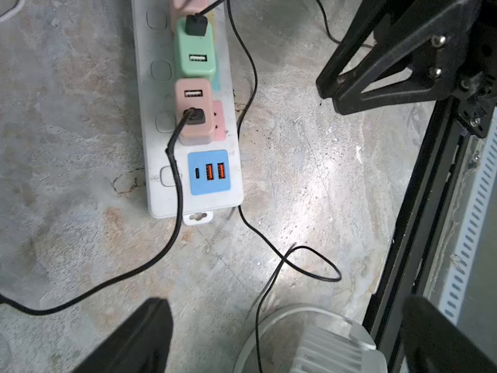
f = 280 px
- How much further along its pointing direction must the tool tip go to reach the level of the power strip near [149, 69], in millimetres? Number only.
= 171
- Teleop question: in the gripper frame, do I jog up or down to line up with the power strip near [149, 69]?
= up
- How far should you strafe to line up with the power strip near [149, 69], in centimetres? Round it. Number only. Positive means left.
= 11
